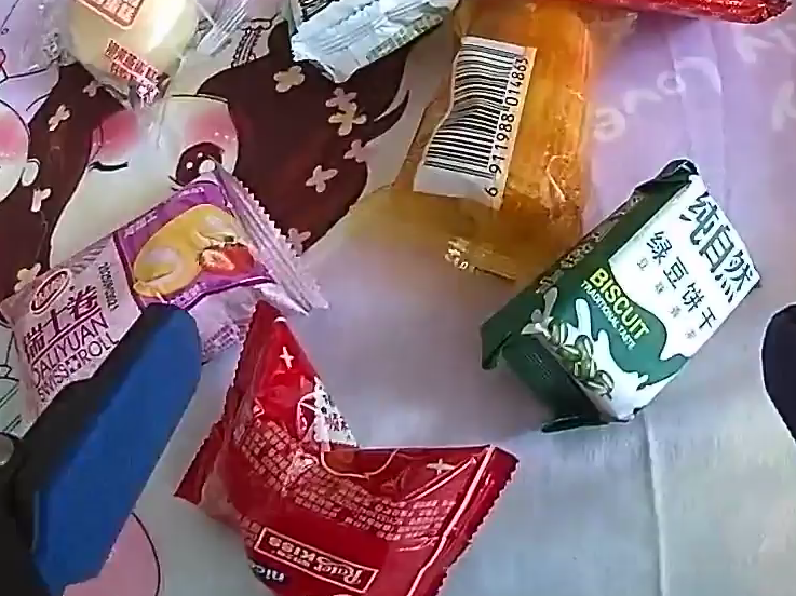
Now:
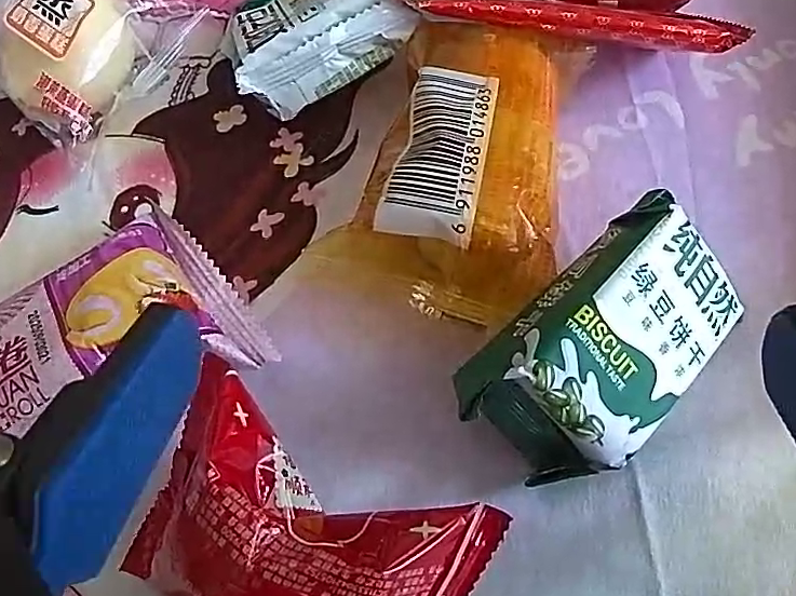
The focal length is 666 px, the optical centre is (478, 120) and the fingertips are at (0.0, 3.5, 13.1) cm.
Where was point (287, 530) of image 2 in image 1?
[320, 461]
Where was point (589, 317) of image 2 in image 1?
[603, 280]
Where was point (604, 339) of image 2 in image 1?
[617, 301]
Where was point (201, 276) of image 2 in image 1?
[258, 230]
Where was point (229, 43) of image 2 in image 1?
[288, 8]
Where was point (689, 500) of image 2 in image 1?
[695, 454]
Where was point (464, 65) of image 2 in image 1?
[505, 34]
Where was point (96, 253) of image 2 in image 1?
[162, 209]
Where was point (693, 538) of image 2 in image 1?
[695, 490]
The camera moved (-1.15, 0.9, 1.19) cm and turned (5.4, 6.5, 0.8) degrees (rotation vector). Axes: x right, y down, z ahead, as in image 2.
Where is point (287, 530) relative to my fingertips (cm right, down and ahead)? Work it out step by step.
Match in image 1: (320, 461)
Lens distortion: too large to triangulate
Depth by eye: about 10.9 cm
Right of the camera: about -3.8 cm
Down from the camera: about 8.1 cm
Offset = (right, down, depth) - fingertips = (-3.8, 8.1, 10.9) - (0.0, 3.5, 13.1) = (-3.8, 4.6, -2.2) cm
Between the fingers? no
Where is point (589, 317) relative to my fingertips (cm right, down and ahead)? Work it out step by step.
Match in image 1: (603, 280)
Lens distortion: small
Corrected for the turn = (603, 280) rotated by (-5.4, -6.5, -0.8) degrees = (531, 344)
Parallax in x = 531 - 589 = -58 px
Pixels from centre = 531 - 478 = 53 px
Depth = (focal length * move right - pixels from centre * move ahead) / parallax = (666 * (-1.15) - 53 * 1.19) / (-58) = (-765.9 - 63.07) / (-58) = -828.97 / (-58) = 14.3 cm
Right of the camera: about 2.5 cm
Down from the camera: about 4.4 cm
Offset = (right, down, depth) - fingertips = (2.5, 4.4, 14.3) - (0.0, 3.5, 13.1) = (2.5, 0.9, 1.2) cm
Between the fingers? maybe
